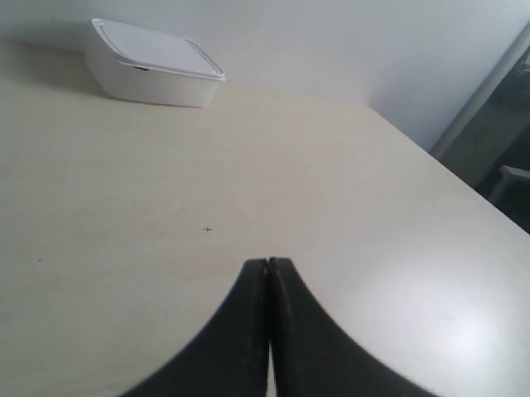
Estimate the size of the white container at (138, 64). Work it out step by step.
Real size ~ 19.3 cm
Opposite edges: (85, 52), (218, 82)
Apparent size = sqrt((218 - 85)**2 + (82 - 52)**2) = 136 px
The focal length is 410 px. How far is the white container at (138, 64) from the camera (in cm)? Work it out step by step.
Depth = focal length * real size / apparent size = 410 * 19.3 / 136 = 58.2 cm
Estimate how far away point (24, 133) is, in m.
0.425
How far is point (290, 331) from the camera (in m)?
0.078
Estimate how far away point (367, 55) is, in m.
0.938
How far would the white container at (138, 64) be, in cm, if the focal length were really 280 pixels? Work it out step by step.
Depth = focal length * real size / apparent size = 280 * 19.3 / 136 = 39.7 cm
